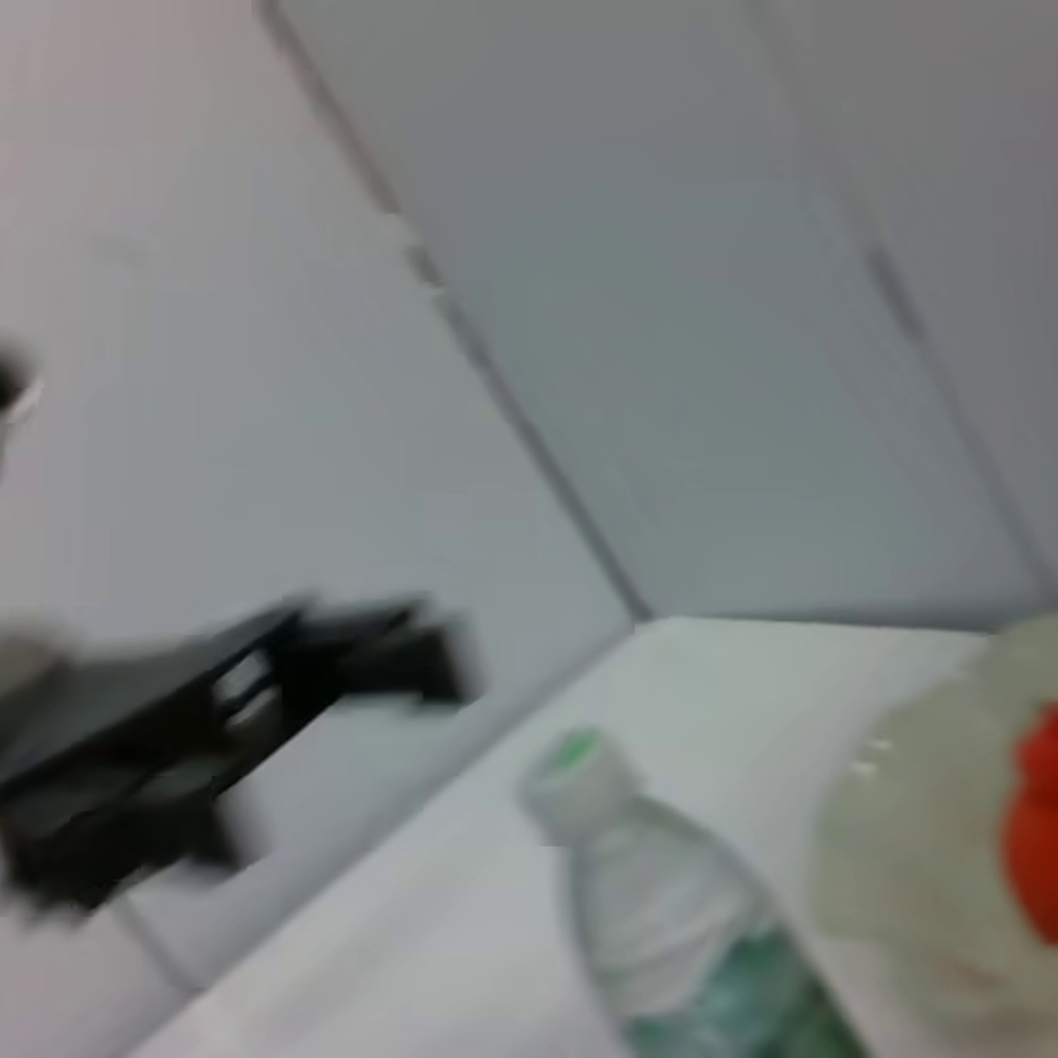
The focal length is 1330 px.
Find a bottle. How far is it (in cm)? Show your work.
Pixel: (699, 970)
Opposite edges: (588, 974), (751, 873)
Size in pixels = √((751 − 588)² + (974 − 873)²) = 192 px
Actual size ≈ 5.5 cm
Depth = focal length × actual size / size in pixels = 1330 × 5.5 / 192 = 38.1 cm
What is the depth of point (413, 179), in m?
0.897
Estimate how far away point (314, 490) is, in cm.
91.7
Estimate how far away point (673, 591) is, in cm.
95.8
